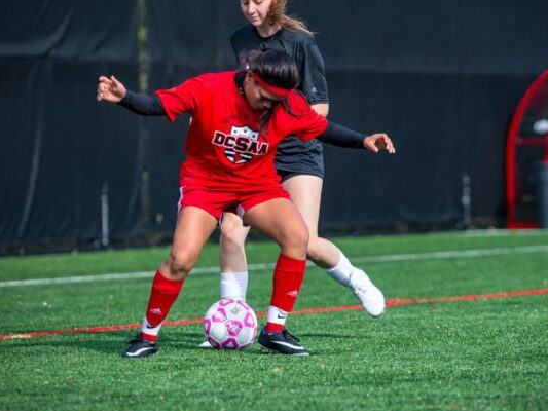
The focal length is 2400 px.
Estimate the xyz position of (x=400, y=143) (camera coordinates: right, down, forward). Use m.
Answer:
(1.87, -0.92, 35.50)

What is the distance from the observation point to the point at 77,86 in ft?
98.1

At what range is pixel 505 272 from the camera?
23.0 metres

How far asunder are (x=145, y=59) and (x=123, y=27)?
0.53m

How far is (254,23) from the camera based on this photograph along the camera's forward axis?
13.3 metres

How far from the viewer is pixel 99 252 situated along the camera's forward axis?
1192 inches

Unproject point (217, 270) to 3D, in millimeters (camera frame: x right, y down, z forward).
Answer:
(-578, 667, 24537)

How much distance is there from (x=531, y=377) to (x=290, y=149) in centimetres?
312

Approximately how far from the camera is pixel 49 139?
2950 centimetres

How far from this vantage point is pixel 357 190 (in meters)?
34.7

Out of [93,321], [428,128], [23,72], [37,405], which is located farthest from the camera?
[428,128]

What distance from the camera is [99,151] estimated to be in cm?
3020

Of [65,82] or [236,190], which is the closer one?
[236,190]

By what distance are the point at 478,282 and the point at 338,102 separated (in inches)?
520

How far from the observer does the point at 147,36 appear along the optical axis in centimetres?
3105

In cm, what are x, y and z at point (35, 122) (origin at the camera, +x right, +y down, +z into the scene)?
(-291, -101, 2933)

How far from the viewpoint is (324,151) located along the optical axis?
33.3 m

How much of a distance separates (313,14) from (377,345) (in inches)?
835

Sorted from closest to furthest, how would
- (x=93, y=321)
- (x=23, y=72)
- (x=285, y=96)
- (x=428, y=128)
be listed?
(x=285, y=96), (x=93, y=321), (x=23, y=72), (x=428, y=128)

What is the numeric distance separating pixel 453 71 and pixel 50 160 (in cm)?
946

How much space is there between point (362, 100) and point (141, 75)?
495 cm

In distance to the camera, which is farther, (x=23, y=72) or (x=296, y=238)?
(x=23, y=72)

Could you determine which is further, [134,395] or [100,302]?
[100,302]
